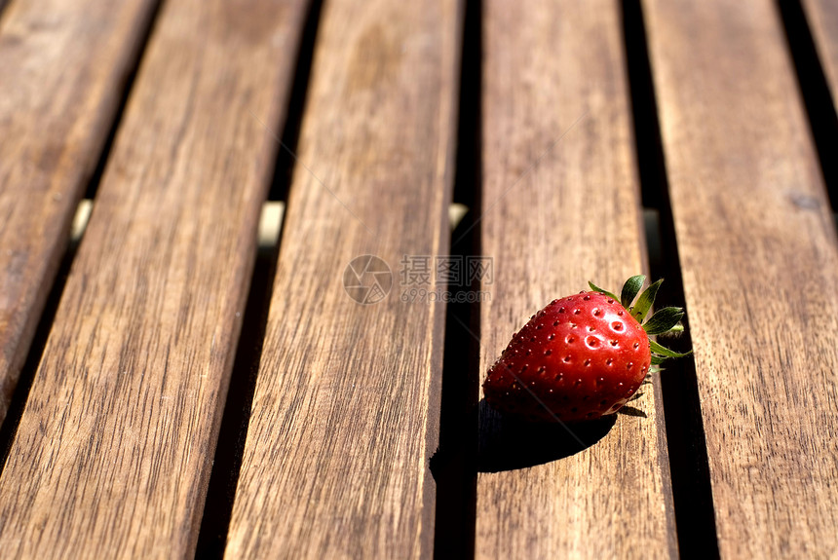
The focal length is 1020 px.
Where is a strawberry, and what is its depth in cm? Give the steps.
Pixel: (581, 355)
Edges: (489, 404), (682, 309)
Size in the image = √((682 - 489)² + (404 - 309)²) = 215 px
Actual size ≈ 4.0 cm
Distance = focal length · actual size / size in the image = 1020 · 4.0 / 215 = 19.0 cm
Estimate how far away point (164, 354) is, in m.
0.208
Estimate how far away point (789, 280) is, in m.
0.220
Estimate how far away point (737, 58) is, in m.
0.264
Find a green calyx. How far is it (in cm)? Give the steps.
Pixel: (654, 321)
Edges: (626, 280), (681, 356)
Size in the image = √((681 - 626)² + (356 - 280)²) = 94 px
Actual size ≈ 1.8 cm
Distance = focal length · actual size / size in the image = 1020 · 1.8 / 94 = 19.5 cm
